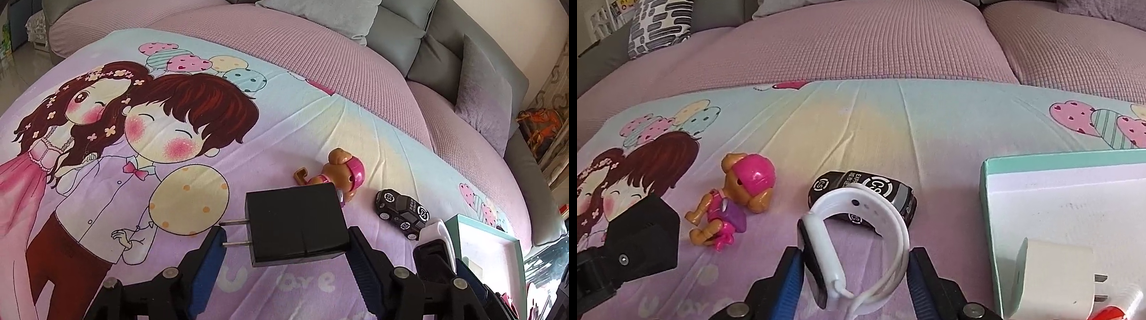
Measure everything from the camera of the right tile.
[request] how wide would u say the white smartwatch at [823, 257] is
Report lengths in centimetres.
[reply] Just about 3.8 cm.
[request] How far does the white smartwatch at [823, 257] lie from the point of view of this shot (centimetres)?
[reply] About 10.8 cm from the camera.
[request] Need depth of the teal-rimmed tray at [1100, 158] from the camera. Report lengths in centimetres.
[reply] Approximately 15.1 cm.
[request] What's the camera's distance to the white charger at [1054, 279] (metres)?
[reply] 0.111 m.
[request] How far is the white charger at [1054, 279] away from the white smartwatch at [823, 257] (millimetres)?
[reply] I get 110 mm.
